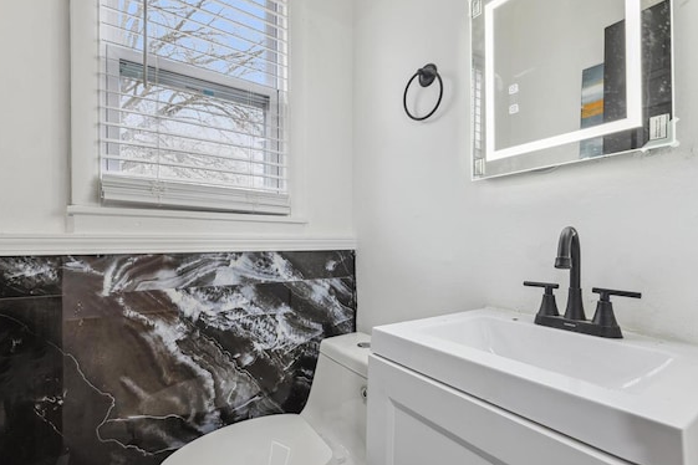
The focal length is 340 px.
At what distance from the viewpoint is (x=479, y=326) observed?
0.88 metres

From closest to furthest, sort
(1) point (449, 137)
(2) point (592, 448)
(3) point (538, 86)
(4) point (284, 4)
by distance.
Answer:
(2) point (592, 448)
(3) point (538, 86)
(1) point (449, 137)
(4) point (284, 4)

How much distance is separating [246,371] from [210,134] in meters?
0.87

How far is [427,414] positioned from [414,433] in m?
0.06

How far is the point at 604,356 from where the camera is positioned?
0.69 metres

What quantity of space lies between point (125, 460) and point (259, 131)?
3.98ft

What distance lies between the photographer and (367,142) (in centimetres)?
150

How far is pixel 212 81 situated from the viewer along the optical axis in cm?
126

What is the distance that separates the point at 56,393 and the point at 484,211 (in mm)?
1342

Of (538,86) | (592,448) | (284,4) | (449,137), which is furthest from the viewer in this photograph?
(284,4)

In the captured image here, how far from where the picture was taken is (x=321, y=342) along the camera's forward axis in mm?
1328

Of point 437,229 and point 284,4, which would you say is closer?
point 437,229

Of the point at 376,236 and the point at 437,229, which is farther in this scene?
the point at 376,236

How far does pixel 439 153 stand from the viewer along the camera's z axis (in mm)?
1185

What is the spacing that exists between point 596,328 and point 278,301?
3.21ft

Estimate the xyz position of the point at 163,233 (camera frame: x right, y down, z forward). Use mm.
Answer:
(-609, 3, 1098)

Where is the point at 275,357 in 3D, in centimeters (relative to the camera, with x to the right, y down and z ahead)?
(-28, 48, 129)

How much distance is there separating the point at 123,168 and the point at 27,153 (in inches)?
9.2

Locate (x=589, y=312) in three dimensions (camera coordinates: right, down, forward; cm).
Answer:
(55, 19, 82)

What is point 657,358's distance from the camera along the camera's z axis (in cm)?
63

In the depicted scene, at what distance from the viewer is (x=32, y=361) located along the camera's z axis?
899mm

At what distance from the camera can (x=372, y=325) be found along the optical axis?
4.71 ft

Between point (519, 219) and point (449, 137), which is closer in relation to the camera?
point (519, 219)
